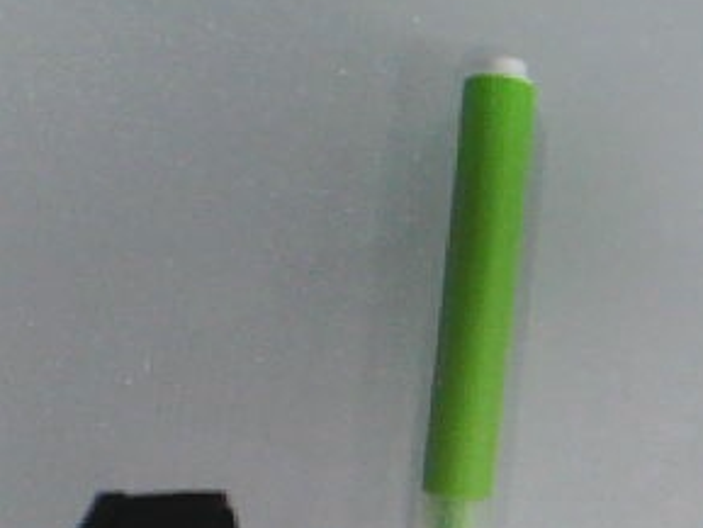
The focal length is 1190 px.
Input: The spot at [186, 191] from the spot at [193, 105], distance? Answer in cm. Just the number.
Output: 2.0
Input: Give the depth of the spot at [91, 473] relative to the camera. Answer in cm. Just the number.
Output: 27.3
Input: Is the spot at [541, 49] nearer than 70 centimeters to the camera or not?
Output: yep
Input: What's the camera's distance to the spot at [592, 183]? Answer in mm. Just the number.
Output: 271
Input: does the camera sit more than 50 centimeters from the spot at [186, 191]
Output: nope
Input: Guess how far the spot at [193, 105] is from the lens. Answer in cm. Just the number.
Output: 27.9
